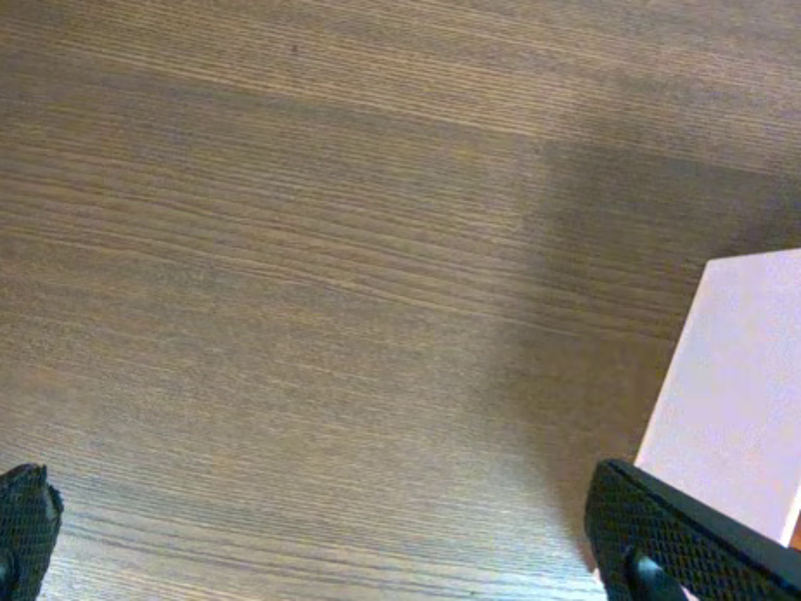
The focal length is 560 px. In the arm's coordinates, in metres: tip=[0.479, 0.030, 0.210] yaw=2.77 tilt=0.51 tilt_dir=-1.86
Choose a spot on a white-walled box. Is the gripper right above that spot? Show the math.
White-walled box: pixel (763, 364)
Spot straight below the gripper: (340, 375)
Error right in the picture ≈ 0.181 m
Error up in the picture ≈ 0.014 m
Picture right, in the arm's axes = (cos(yaw), sin(yaw)) = (cos(2.77), sin(2.77)) = (-0.932, 0.363)
Picture up, in the arm's axes = (-sin(yaw), cos(yaw)) = (-0.363, -0.932)
Move = error right · picture right + error up · picture up = 0.181 · (-0.932, 0.363) + 0.014 · (-0.363, -0.932) = (-0.174, 0.053) m
New position = tip + move = (0.479, 0.030) + (-0.174, 0.053) = (0.305, 0.083) m
Length of the move = √((-0.174)² + 0.053²) = 0.182 m
Lined up (within 0.02 m)? 0.182 ≥ 0.02, so no
